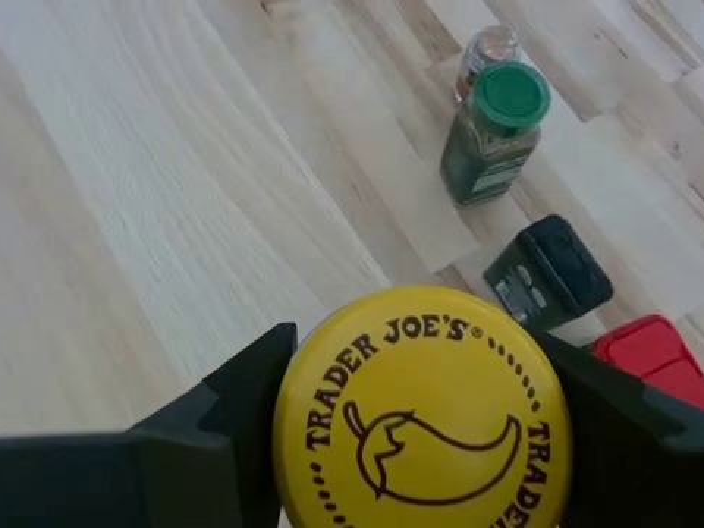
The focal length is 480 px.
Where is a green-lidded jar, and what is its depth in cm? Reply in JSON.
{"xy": [493, 140], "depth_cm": 28.0}
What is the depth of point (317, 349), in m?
0.07
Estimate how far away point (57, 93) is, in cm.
21.5
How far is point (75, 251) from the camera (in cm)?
19.2
